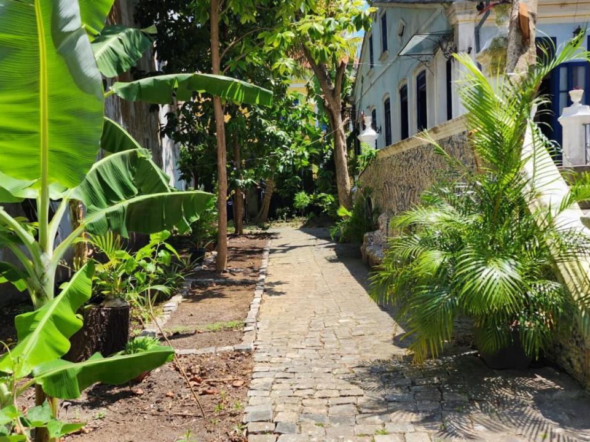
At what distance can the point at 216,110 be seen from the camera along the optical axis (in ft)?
34.4

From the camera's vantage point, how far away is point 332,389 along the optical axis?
4.78 meters

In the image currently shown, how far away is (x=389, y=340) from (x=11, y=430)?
4.02 meters

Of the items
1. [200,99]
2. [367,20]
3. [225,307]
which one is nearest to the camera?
[225,307]

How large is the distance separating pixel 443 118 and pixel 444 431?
37.5 ft

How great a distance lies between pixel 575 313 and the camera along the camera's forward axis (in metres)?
4.36

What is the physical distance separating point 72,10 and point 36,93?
47 cm

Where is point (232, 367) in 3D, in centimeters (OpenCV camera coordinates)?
(-63, 148, 547)

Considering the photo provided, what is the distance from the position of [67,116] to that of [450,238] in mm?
3462

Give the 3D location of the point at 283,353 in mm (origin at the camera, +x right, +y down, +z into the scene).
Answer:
(-121, 1435, 5810)

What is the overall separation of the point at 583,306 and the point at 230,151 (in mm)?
12792

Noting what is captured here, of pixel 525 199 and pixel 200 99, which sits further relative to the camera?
pixel 200 99

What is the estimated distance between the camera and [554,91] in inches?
502

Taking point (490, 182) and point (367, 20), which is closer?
point (490, 182)

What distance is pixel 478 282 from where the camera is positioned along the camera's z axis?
426 cm

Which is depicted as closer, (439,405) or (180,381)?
(439,405)

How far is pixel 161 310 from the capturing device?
7.72 meters

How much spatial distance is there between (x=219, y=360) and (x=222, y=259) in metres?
5.43

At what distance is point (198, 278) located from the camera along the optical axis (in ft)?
34.4

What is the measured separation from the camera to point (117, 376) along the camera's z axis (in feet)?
10.3

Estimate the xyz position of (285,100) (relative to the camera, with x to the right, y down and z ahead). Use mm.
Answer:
(-278, -3574, 16015)

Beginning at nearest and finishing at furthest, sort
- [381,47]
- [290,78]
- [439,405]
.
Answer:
1. [439,405]
2. [290,78]
3. [381,47]

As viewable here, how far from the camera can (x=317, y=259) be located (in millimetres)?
13043
